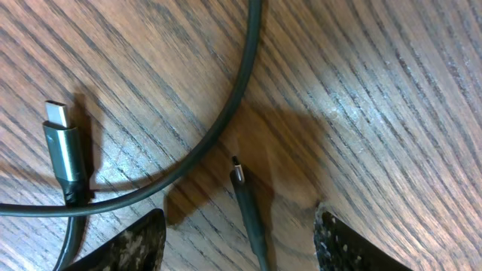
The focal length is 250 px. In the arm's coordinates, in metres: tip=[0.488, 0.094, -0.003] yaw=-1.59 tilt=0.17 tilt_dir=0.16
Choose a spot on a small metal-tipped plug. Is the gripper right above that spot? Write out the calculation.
Small metal-tipped plug: at (237, 172)
Where the gripper would land: (239, 221)
Error right in the image ~ 0.000 m
Error up in the image ~ 0.021 m
Image right, in the arm's axes = (cos(yaw), sin(yaw)) = (cos(-1.59), sin(-1.59)) = (-0.019, -1.000)
Image up, in the arm's axes = (-sin(yaw), cos(yaw)) = (1.000, -0.019)
Move = error right * image right + error up * image up = 0.000 * (-0.019, -1.000) + 0.021 * (1.000, -0.019) = (0.021, 0.000) m
New position = tip + move = (0.488, 0.094) + (0.021, 0.000) = (0.509, 0.094) m
Length of the move = sqrt(0.021**2 + 0.000**2) = 0.021 m
Lined up (within 0.02 m)? 0.021 >= 0.02, so no
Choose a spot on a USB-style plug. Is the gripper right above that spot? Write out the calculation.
USB-style plug: at (64, 147)
Where the gripper would land: (239, 221)
Error right in the image ~ -0.059 m
Error up in the image ~ 0.032 m
Image right, in the arm's axes = (cos(yaw), sin(yaw)) = (cos(-1.59), sin(-1.59)) = (-0.019, -1.000)
Image up, in the arm's axes = (-sin(yaw), cos(yaw)) = (1.000, -0.019)
Move = error right * image right + error up * image up = -0.059 * (-0.019, -1.000) + 0.032 * (1.000, -0.019) = (0.033, 0.058) m
New position = tip + move = (0.488, 0.094) + (0.033, 0.058) = (0.521, 0.152) m
Length of the move = sqrt(0.033**2 + 0.058**2) = 0.067 m
Lined up (within 0.02 m)? 0.067 >= 0.02, so no
